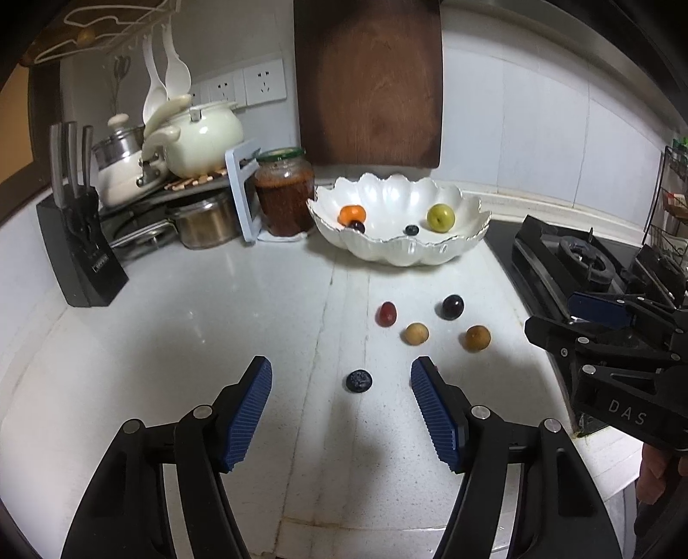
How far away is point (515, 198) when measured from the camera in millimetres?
479

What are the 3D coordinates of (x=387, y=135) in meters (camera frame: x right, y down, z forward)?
(0.086, -0.291, 0.425)

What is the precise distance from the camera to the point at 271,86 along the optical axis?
0.392 m

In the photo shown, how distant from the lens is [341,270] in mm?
365

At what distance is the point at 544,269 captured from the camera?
307 millimetres

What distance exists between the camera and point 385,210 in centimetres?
48.6

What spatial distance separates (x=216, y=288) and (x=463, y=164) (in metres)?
0.522

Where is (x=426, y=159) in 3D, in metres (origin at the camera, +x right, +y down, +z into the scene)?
(0.164, -0.252, 0.442)

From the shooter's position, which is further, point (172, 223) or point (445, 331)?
point (172, 223)

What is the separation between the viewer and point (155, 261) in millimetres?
439

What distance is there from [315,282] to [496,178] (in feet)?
1.511

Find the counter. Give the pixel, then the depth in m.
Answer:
[172, 323], 0.300 m

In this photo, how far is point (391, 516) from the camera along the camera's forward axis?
13.4 centimetres

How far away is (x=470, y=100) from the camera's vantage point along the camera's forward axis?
1.224 ft

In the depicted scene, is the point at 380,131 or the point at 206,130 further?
the point at 380,131

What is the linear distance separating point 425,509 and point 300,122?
0.574 m

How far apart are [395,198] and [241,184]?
0.293 m

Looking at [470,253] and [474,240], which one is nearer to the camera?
[474,240]
